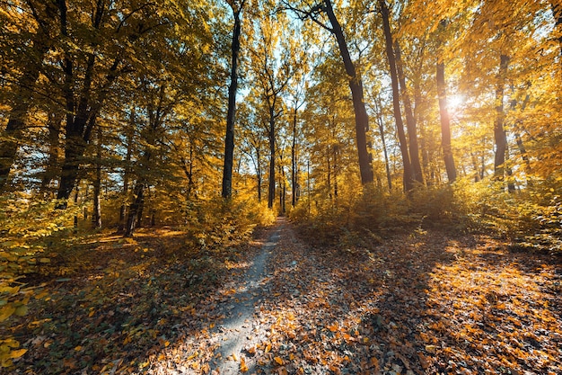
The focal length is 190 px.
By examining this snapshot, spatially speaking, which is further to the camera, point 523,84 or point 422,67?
point 422,67

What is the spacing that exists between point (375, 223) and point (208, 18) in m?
10.7

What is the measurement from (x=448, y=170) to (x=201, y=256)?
1409 cm

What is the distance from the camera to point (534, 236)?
182 inches

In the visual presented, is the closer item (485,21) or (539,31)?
(485,21)

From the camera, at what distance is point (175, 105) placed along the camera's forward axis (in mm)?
8398

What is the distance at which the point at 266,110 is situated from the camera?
1866 centimetres

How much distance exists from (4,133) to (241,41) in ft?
39.4

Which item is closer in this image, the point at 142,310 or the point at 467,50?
the point at 142,310

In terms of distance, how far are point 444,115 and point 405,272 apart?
11.1 m

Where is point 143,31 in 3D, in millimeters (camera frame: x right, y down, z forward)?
(-4901, -5523, 6891)

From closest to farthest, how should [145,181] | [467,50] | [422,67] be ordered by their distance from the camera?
1. [467,50]
2. [145,181]
3. [422,67]

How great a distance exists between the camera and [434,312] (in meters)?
3.09

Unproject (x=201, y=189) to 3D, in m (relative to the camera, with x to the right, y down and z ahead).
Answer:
(-5.23, 0.12, 12.75)

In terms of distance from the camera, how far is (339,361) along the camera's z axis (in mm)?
2562

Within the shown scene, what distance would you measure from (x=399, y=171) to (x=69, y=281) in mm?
26236

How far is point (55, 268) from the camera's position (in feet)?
15.2

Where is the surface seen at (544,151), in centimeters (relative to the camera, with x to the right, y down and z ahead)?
(461, -63, 339)

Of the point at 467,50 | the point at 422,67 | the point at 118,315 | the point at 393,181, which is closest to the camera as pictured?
the point at 118,315

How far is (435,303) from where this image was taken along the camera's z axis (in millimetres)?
3277

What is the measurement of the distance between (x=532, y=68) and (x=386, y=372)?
22.7 ft

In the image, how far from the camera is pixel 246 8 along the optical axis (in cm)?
1075

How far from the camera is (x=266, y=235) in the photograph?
10.5m
